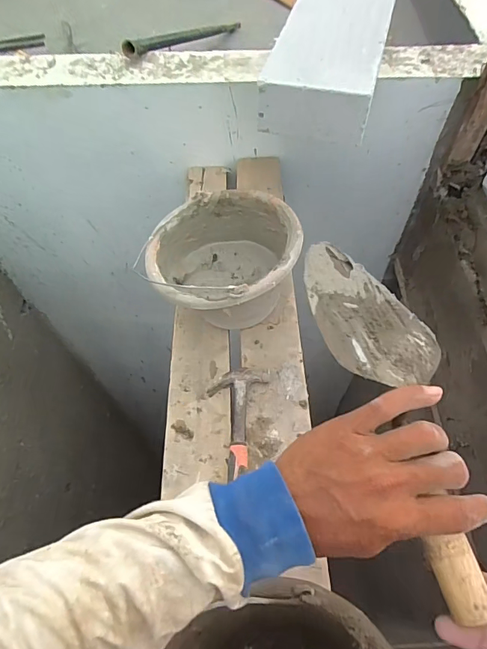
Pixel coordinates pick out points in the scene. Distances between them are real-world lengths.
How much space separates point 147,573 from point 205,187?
896mm

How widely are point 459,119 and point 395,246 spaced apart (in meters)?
0.42

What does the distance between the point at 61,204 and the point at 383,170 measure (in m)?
0.89

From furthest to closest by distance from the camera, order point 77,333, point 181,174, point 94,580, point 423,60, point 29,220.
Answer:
point 77,333 → point 29,220 → point 181,174 → point 423,60 → point 94,580

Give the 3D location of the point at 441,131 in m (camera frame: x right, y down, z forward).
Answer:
(0.461, -0.448, 0.967)

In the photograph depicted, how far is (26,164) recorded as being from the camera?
42.54 inches

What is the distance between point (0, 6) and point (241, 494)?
1.95m

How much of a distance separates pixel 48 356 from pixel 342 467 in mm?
1736

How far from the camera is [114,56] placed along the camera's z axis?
37.35 inches

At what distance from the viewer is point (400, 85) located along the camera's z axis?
2.890 ft

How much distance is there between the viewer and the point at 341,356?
11.76 inches

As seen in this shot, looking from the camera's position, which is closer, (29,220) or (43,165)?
(43,165)

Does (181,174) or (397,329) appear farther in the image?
(181,174)

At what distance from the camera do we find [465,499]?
27.3 centimetres

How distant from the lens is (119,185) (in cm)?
113.7

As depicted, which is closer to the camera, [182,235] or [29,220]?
[182,235]

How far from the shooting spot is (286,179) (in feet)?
3.55

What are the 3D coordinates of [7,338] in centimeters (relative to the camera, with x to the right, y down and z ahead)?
(-79.8, 4.8, 140.5)

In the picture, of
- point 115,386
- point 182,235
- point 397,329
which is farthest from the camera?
point 115,386

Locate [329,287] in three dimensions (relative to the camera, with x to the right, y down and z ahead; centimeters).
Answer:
(7.2, -3.1, 34.9)

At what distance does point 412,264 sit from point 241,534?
3.667 ft

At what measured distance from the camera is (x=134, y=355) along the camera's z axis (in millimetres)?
1930

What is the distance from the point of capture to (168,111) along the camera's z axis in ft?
3.12
